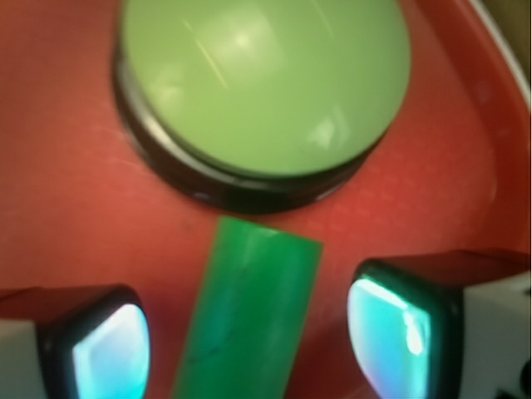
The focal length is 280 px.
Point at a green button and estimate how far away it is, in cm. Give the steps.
Pixel: (274, 89)
Edge pixels: (140, 88), (406, 88)
Span in pixels = 406 - 140 = 266 px
Real span: about 6.5 cm
Depth = focal length * real span / span in pixels = 280 * 6.5 / 266 = 6.8 cm
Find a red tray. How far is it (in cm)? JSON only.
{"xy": [89, 218], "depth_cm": 8.5}
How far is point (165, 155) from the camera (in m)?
0.072
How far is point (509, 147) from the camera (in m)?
0.105
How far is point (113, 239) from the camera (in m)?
0.085
